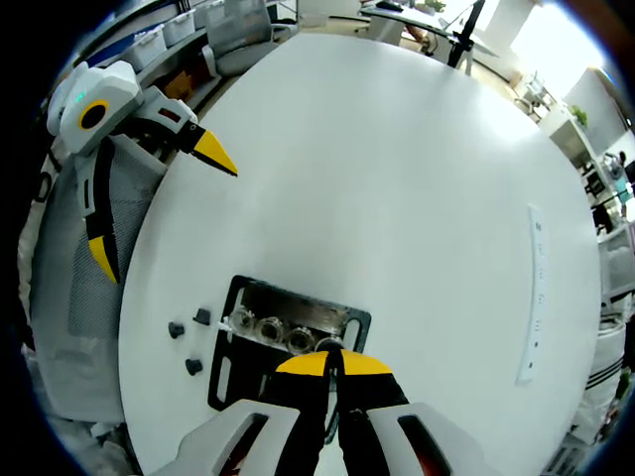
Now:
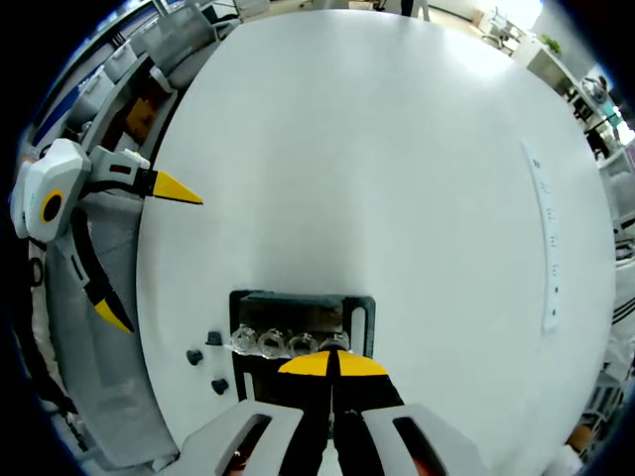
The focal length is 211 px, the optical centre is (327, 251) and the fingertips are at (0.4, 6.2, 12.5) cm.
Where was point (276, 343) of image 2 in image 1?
[274, 332]
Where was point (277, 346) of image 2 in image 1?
[273, 336]
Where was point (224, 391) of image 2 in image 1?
[196, 373]
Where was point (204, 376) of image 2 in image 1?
[180, 352]
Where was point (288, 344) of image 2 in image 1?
[284, 337]
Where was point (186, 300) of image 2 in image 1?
[183, 272]
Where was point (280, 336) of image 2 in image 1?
[280, 325]
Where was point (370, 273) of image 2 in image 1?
[369, 290]
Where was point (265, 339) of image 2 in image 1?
[264, 325]
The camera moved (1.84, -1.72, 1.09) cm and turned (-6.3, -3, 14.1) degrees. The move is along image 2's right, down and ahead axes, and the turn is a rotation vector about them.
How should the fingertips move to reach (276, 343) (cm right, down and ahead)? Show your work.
Match in image 1: (274, 332)
Lens distortion: small
With the camera's turn undone = (274, 332) rotated by (6.3, 3, -14.1) degrees = (305, 314)
Shift in x = 305 − 276 = 29 px
Pixels from centre = 305 − 327 = -22 px
Depth = (focal length × move right − pixels from centre × move ahead) ÷ shift = (211 × 1.84 − (-22) × 1.09) ÷ 29 = (388.24 − (-23.98)) ÷ 29 = 412.22 ÷ 29 = 14.2 cm
Right of the camera ≈ -3.8 cm
Down from the camera ≈ 6.8 cm
Offset = (right, down, depth) − fingertips = (-3.8, 6.8, 14.2) − (0.4, 6.2, 12.5) = (-4.2, 0.6, 1.7) cm
Would closing now pinch that exact spot? no
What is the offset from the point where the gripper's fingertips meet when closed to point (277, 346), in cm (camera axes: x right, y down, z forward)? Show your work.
Match in image 1: (273, 336)
Lens distortion: small
With the camera's turn undone = (273, 336) rotated by (6.3, 3, -14.1) degrees = (305, 318)
Shift in x = 305 − 277 = 28 px
Pixels from centre = 305 − 327 = -22 px
Depth = (focal length × move right − pixels from centre × move ahead) ÷ shift = (211 × 1.84 − (-22) × 1.09) ÷ 28 = (388.24 − (-23.98)) ÷ 28 = 412.22 ÷ 28 = 14.7 cm
Right of the camera ≈ -3.8 cm
Down from the camera ≈ 7.3 cm
Offset = (right, down, depth) − fingertips = (-3.8, 7.3, 14.7) − (0.4, 6.2, 12.5) = (-4.2, 1.1, 2.2) cm
Would closing now pinch that exact spot? no
